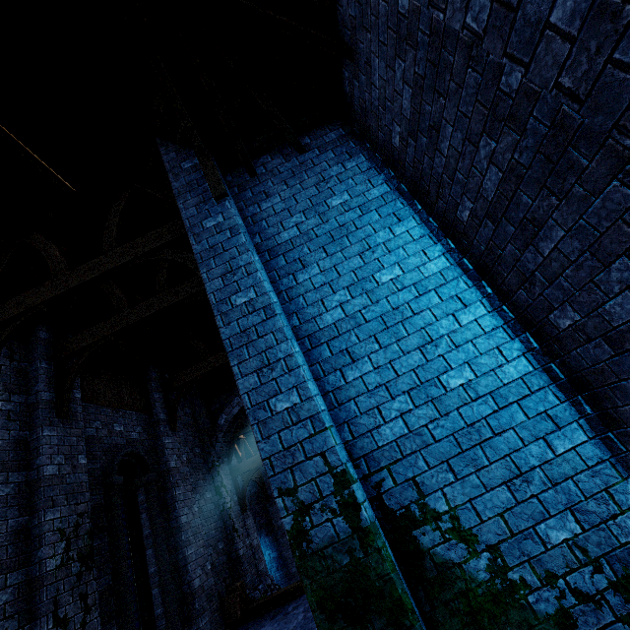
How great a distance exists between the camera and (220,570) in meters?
9.61

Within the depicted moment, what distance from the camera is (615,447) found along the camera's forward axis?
119 inches

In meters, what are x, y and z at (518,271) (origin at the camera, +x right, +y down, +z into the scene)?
(2.13, -0.46, 3.30)

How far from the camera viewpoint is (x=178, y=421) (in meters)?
11.2

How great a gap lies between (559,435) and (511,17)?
3.47 meters

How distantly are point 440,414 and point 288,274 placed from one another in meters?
2.65

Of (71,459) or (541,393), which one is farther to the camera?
(71,459)

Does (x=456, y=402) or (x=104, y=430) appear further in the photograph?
(x=104, y=430)

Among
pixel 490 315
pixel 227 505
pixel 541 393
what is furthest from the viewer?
pixel 227 505

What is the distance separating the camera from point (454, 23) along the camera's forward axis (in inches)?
80.0

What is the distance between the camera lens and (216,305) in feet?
13.7

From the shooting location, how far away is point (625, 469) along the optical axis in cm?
296

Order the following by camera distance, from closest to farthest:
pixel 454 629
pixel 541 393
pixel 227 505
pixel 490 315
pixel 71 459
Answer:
1. pixel 454 629
2. pixel 541 393
3. pixel 490 315
4. pixel 71 459
5. pixel 227 505

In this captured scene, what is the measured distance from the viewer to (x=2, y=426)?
5.67 metres

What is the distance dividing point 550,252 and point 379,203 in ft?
8.21

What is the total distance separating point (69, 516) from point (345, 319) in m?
6.30

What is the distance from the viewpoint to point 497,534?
2.94m

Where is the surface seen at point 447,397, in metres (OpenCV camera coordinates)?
(1.47, 0.91, 3.49)

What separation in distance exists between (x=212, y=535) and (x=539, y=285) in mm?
11431

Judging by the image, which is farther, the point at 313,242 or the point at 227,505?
the point at 227,505

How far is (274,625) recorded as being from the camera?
667 centimetres

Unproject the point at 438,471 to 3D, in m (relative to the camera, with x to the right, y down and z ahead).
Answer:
(1.27, 1.60, 3.23)

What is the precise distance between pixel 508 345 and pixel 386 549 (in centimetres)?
248
